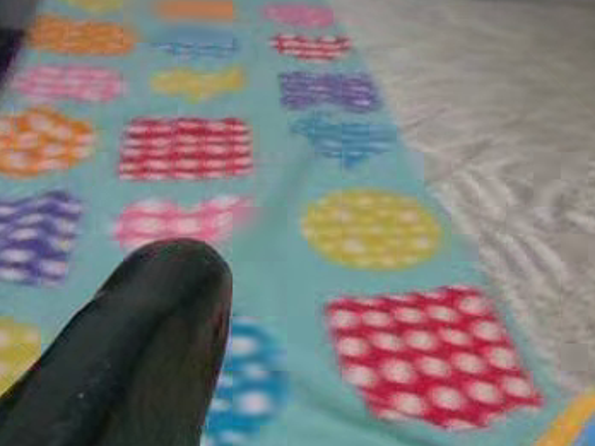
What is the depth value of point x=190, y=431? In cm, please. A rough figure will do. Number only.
9
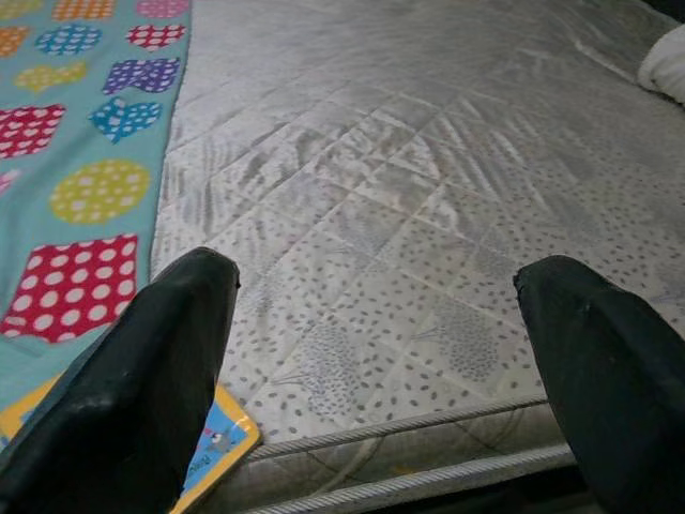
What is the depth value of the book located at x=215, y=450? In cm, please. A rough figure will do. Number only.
40
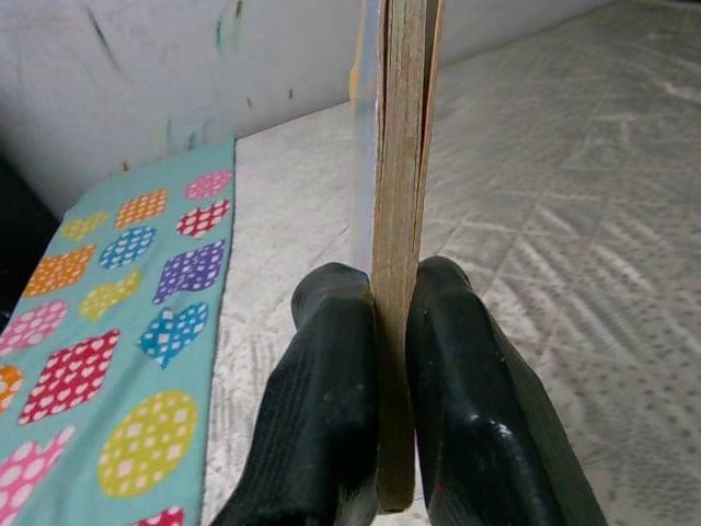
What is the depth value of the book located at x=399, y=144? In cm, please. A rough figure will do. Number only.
8
